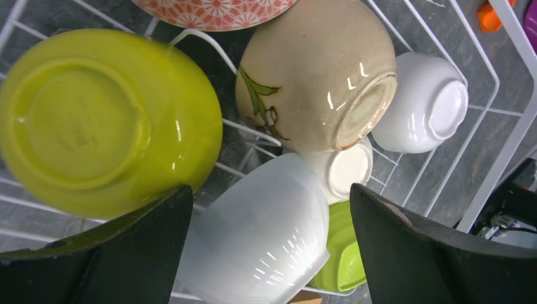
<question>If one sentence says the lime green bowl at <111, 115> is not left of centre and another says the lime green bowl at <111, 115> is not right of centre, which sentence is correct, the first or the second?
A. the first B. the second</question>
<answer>B</answer>
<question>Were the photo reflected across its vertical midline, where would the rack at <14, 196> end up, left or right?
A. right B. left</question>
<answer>A</answer>
